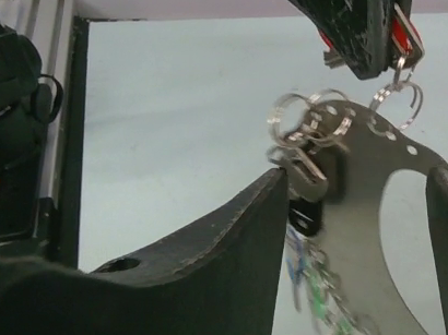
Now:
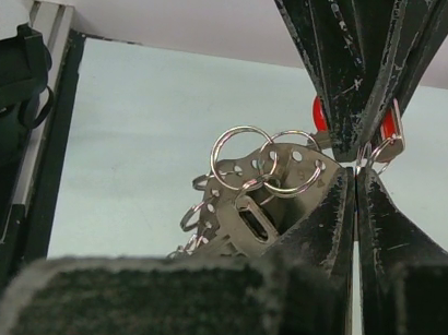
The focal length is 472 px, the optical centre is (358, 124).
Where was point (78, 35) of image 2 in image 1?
[82, 21]
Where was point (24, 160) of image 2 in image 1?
[45, 154]
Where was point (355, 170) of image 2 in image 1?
moved
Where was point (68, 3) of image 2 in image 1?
out of view
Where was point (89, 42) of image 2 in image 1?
[93, 26]
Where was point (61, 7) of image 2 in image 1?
out of view
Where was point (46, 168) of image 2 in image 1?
[67, 158]
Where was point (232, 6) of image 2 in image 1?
out of view
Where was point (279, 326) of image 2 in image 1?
on the gripper
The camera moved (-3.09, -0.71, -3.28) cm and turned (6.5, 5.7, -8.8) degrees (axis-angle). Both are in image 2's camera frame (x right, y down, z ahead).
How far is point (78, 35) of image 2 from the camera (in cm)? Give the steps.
In image 1: (82, 21)
Lens distortion: small
Corrected for the turn = (82, 21) rotated by (-6.5, -5.7, 8.8) degrees = (39, 25)
Shift in x = 39 - 78 = -39 px
Pixels from centre = 39 - 358 = -319 px
Depth = (focal length * move right - pixels from centre * move ahead) / shift = (472 * (-3.09) - (-319) * (-3.28)) / (-39) = (-1458.48 - 1046.32) / (-39) = -2504.8 / (-39) = 64.2 cm
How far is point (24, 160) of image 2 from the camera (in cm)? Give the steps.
In image 1: (45, 154)
Lens distortion: too large to triangulate
Depth: about 45.4 cm
